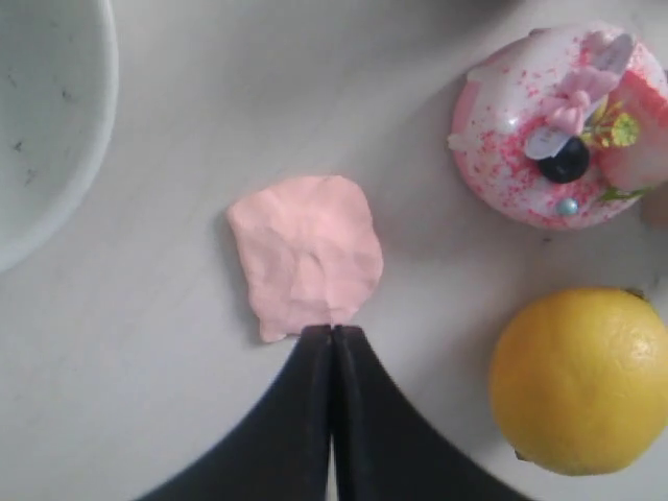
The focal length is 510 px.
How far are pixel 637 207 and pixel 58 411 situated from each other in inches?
9.80

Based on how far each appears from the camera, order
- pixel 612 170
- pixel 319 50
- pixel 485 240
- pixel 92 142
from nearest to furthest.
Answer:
pixel 92 142 → pixel 612 170 → pixel 319 50 → pixel 485 240

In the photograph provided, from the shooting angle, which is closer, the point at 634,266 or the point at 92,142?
the point at 92,142

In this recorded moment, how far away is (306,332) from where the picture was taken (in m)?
0.11

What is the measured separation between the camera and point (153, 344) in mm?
206

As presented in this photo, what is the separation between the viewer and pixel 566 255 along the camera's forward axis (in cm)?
21.6

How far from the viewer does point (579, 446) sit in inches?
6.64

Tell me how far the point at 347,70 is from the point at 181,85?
0.06 metres

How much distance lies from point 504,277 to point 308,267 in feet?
0.27

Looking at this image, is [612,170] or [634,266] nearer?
[612,170]

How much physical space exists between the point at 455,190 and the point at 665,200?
79mm

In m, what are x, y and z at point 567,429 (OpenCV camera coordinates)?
(0.077, 0.066, 0.169)

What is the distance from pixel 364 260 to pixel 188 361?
0.271 ft

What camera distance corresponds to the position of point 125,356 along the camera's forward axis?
206 millimetres

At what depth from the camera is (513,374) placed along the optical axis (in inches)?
7.29

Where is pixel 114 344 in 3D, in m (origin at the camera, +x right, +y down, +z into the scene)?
(-0.086, 0.046, 0.205)

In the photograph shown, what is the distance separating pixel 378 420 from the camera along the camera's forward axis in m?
0.08

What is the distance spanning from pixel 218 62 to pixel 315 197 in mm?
61

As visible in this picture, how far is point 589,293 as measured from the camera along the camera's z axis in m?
0.19

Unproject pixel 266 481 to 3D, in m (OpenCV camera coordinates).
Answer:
(-0.008, 0.030, 0.061)

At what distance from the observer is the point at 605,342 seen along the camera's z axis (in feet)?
0.56

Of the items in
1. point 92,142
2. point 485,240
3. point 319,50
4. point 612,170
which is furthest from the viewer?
point 485,240
